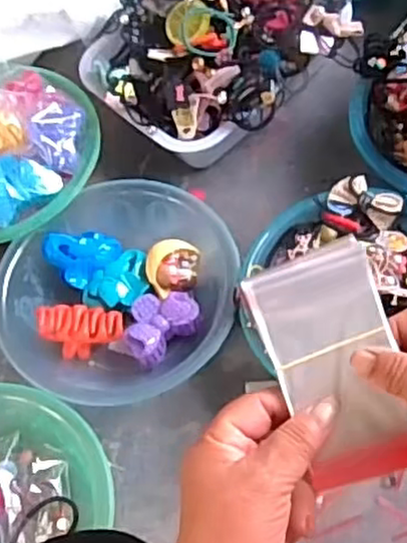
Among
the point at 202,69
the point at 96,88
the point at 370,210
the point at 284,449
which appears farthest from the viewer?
the point at 96,88

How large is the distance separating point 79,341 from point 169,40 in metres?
0.340

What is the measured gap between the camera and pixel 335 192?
677mm

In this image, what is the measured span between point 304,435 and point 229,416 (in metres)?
0.041

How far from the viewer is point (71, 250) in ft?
2.401

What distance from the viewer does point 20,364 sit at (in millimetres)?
681

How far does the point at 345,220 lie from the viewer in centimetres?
66.0

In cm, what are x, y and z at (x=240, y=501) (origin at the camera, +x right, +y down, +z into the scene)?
(1.7, 10.4, 30.4)

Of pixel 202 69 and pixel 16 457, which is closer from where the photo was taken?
pixel 16 457

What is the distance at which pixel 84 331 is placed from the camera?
0.697 metres

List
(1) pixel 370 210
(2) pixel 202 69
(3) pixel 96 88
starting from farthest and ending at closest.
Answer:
(3) pixel 96 88 → (2) pixel 202 69 → (1) pixel 370 210

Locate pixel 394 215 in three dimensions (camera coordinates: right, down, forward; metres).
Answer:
(0.187, -0.054, 0.660)

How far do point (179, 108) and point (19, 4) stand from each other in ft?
0.763

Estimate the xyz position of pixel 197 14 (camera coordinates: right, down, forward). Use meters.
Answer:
(-0.004, -0.270, 0.748)

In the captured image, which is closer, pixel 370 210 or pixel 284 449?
pixel 284 449

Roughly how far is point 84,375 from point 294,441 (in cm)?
40.5

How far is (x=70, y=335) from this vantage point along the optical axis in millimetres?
692

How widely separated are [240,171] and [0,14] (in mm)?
323

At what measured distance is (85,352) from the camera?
0.727 m

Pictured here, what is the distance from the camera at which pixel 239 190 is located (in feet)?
2.632

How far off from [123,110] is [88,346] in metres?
0.259

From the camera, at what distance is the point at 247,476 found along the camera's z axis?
314 mm

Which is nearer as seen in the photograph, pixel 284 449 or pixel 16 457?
pixel 284 449
